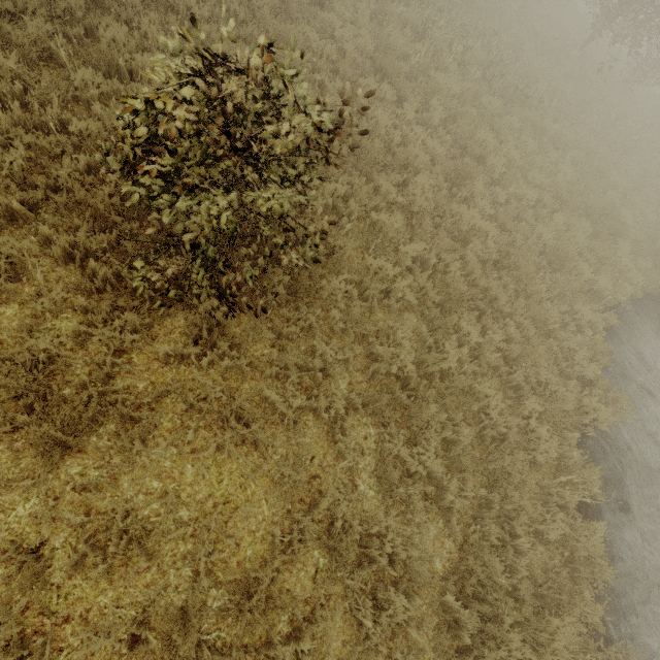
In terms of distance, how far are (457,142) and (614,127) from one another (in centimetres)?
1144

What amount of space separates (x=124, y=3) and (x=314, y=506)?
29.9 ft

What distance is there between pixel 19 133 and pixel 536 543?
343 inches

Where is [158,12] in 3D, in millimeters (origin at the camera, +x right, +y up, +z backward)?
(-3236, 5976, -6219)

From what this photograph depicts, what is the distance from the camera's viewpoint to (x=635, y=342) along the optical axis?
8602 millimetres

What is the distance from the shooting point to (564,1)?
2366cm

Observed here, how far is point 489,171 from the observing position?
28.5 feet

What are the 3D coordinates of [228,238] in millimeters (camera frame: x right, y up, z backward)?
(-1071, 962, -3479)

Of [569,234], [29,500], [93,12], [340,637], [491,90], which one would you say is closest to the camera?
[29,500]

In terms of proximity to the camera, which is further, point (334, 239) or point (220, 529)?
point (334, 239)

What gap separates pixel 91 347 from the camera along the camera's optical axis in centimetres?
371

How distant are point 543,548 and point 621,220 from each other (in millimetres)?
10981

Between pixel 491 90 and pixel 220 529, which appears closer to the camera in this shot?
pixel 220 529

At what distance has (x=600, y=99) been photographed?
16.2m

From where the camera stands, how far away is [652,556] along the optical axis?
579 centimetres

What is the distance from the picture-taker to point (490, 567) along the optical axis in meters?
3.99

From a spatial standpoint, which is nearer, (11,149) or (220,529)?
(220,529)

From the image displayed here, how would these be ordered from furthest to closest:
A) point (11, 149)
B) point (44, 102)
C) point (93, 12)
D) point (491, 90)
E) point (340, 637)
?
point (491, 90) → point (93, 12) → point (44, 102) → point (11, 149) → point (340, 637)

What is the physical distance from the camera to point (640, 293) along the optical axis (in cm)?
917

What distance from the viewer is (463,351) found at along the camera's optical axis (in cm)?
555

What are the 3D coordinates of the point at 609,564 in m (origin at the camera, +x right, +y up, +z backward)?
(4.50, -3.77, -5.31)

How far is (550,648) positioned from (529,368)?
384cm

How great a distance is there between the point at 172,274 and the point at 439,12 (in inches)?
552
